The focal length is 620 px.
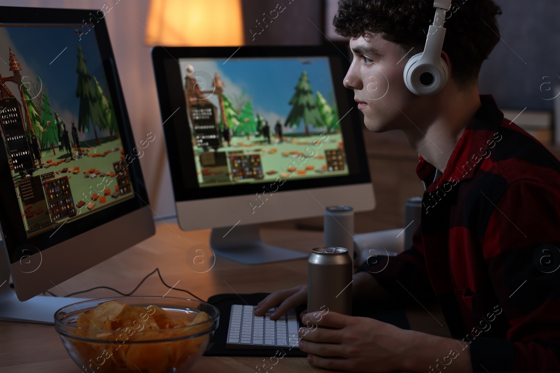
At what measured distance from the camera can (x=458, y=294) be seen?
101cm

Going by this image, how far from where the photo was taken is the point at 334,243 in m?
1.49

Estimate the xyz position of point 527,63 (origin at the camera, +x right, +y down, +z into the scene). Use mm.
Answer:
(1159, -575, 2862)

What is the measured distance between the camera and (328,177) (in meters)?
1.65

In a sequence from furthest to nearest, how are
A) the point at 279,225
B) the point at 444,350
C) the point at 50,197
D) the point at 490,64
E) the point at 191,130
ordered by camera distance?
the point at 490,64 > the point at 279,225 > the point at 191,130 > the point at 50,197 > the point at 444,350

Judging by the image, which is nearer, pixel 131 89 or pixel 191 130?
pixel 191 130

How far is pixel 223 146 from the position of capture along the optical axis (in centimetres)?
154

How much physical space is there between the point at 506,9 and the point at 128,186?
88.4 inches

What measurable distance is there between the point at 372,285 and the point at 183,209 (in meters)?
0.50

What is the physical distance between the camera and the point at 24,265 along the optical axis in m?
0.96

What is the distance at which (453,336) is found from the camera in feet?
3.46

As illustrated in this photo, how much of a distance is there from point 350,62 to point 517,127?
813 millimetres

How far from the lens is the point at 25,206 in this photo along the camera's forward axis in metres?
0.98

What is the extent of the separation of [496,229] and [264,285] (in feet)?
1.94

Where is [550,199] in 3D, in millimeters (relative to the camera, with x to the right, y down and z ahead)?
(381, 18, 866)

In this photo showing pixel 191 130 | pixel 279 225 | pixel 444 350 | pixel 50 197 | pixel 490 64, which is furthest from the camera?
pixel 490 64

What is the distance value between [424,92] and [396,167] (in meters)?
1.75

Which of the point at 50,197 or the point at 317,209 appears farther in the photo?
the point at 317,209

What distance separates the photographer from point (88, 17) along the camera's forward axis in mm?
1279

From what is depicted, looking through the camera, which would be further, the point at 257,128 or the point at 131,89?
the point at 131,89

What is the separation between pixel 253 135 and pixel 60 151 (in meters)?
0.59

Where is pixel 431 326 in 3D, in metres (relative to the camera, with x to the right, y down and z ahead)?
(0.27, 0.25, 1.11)

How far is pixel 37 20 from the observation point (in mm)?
1111
